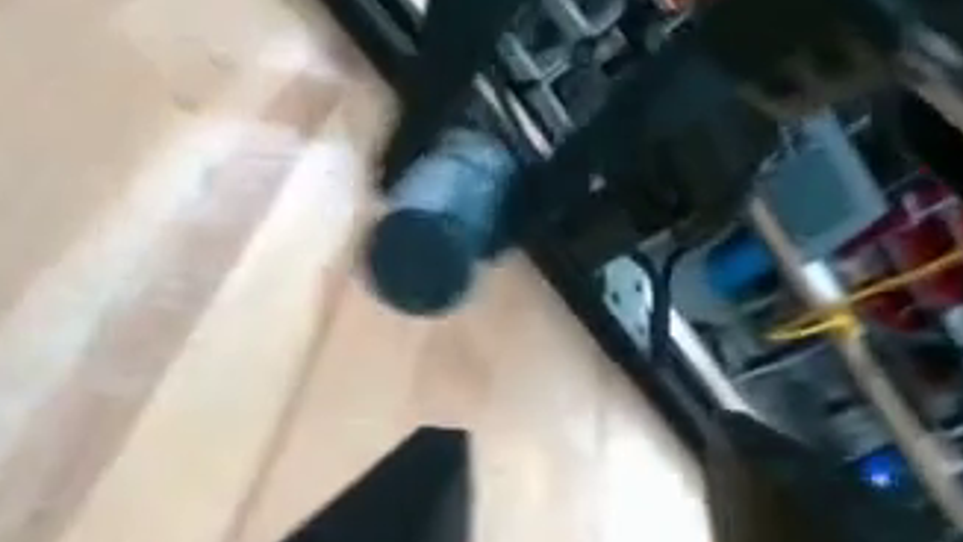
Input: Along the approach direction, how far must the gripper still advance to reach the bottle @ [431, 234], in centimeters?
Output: 4 centimeters.
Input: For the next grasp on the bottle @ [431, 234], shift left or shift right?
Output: I'm going with left.
